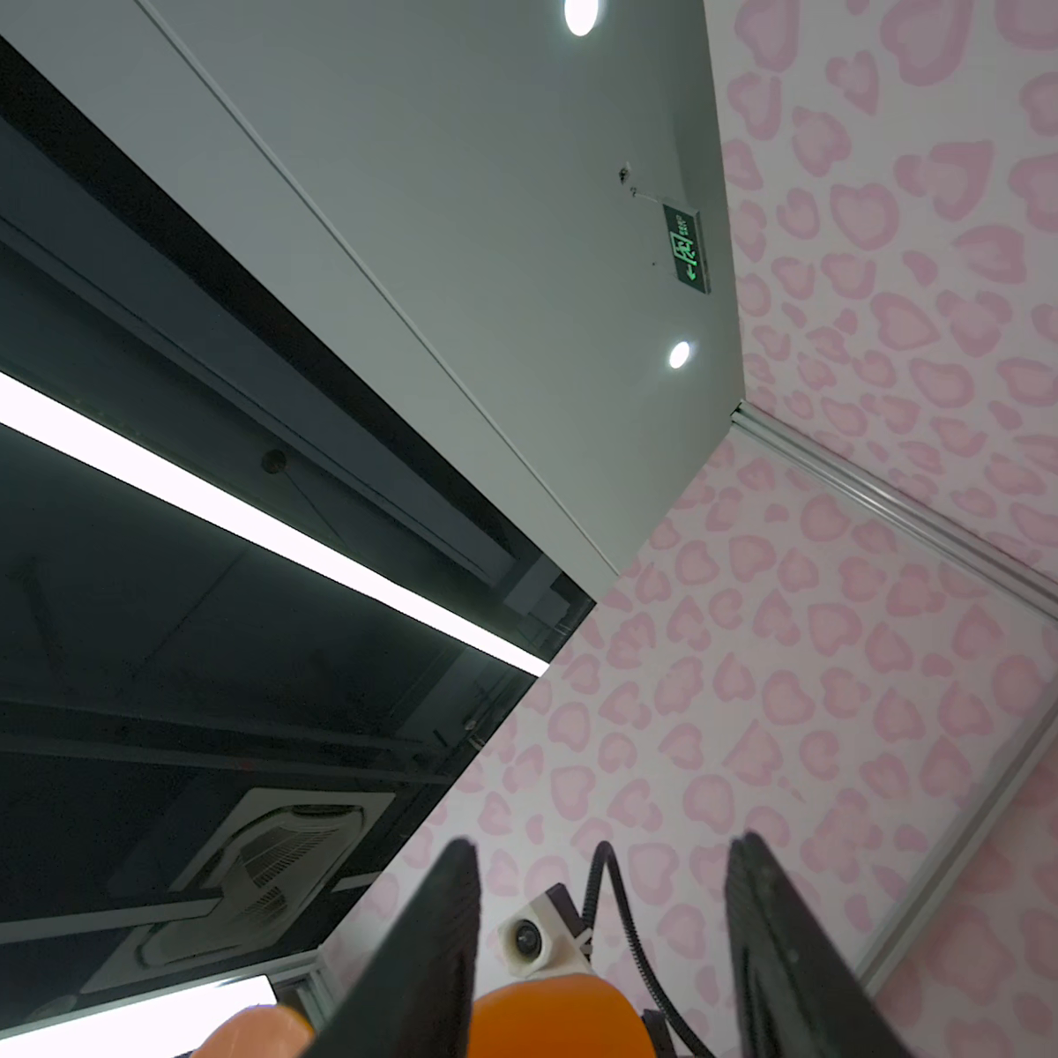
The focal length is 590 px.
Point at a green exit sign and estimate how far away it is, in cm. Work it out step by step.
Position in the image: (681, 226)
Opposite edges: (680, 210), (694, 288)
Span in the image = √((694 − 680)² + (288 − 210)²) = 79 px
Real span ≈ 26.7 cm
Depth = focal length × real span / span in the image = 590 × 26.7 / 79 = 199.4 cm
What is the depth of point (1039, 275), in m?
0.472
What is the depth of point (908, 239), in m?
0.537
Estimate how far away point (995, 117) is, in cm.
41.3
